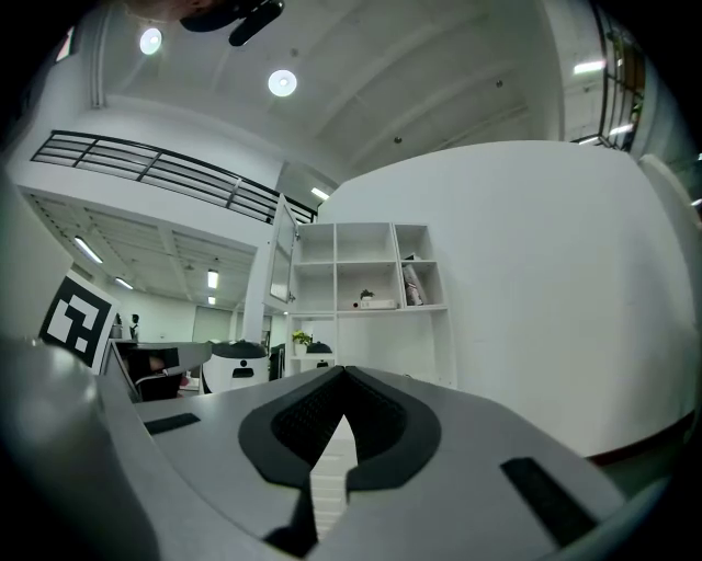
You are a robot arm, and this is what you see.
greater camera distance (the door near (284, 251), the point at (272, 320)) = the point at (272, 320)
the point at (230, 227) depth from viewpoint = 1.95 m
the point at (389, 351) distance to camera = 1.39 m
